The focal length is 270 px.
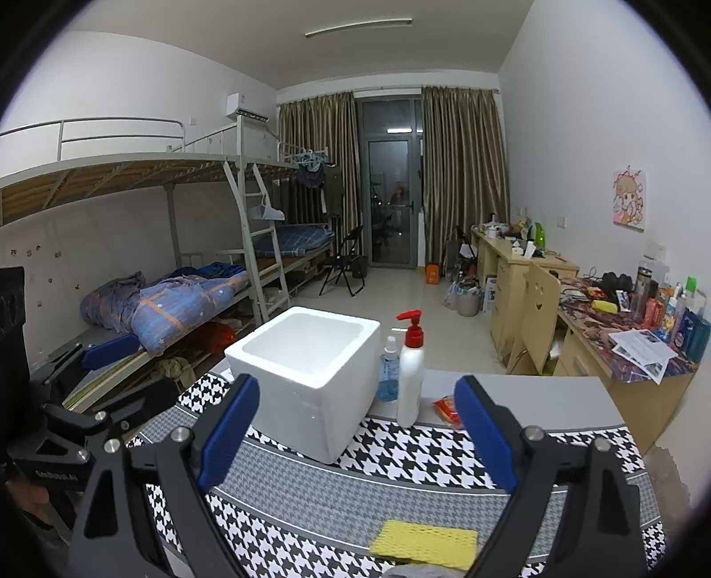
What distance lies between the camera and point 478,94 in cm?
265.0

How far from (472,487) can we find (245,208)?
1968 mm

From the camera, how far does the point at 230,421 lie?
8.4 centimetres

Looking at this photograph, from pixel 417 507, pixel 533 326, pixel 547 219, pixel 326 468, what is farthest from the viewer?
pixel 547 219

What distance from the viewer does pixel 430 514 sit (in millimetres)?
260

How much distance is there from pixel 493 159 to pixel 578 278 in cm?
263.4

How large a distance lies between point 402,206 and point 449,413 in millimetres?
3713

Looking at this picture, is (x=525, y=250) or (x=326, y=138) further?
(x=326, y=138)

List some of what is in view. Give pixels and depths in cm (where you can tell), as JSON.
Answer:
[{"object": "small blue bottle", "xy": [389, 370], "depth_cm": 45.7}, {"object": "white foam box", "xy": [307, 376]}, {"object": "red packet", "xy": [446, 409], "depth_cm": 42.1}, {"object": "houndstooth cloth", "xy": [400, 475], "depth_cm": 32.5}]

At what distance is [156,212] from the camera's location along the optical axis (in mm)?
1939

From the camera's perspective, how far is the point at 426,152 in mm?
3189

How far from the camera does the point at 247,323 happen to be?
7.428 feet

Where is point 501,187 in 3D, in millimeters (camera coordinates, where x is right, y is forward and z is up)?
(1943, 3048, 1541)

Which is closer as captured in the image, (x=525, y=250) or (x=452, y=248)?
(x=525, y=250)

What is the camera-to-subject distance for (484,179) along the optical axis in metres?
3.125

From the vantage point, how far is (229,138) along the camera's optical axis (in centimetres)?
266.3

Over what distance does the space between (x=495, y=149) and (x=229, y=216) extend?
11.703 ft

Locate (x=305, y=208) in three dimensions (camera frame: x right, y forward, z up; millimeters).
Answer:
(-760, 3884, 1413)
